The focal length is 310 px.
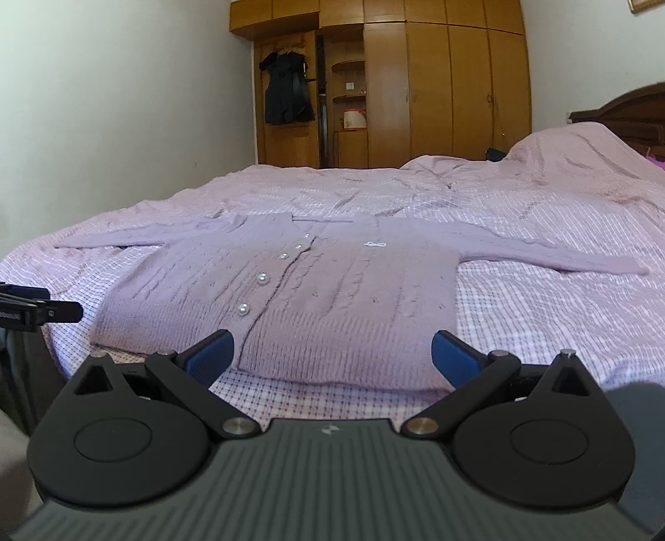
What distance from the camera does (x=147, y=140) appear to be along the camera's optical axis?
83.09 inches

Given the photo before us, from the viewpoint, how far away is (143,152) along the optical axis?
2.090 metres

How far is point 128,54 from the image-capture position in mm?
1603

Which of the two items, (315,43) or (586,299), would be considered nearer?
(586,299)

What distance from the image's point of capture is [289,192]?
1035mm

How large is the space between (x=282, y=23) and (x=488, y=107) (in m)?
2.587

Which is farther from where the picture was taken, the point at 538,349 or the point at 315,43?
the point at 315,43

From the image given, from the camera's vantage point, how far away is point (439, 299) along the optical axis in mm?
323

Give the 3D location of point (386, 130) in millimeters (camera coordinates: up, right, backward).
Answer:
(1504, 487, -2884)

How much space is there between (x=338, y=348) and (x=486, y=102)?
3.214 metres

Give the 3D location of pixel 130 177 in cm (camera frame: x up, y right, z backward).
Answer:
(81.3, -167.5, -200.8)

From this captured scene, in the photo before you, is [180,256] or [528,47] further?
[528,47]

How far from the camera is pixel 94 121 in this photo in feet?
5.032

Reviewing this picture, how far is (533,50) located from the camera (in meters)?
1.969

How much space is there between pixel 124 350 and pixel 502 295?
46.1 cm

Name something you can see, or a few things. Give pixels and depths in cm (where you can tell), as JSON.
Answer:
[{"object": "wooden wardrobe", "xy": [416, 91], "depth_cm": 263.4}, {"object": "pink checked sheet", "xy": [540, 316], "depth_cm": 29.3}, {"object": "dark headboard", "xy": [623, 109]}, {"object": "hanging dark garment", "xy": [287, 91], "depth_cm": 322.7}]

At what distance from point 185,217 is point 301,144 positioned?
318.3 cm

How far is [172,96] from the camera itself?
2269mm
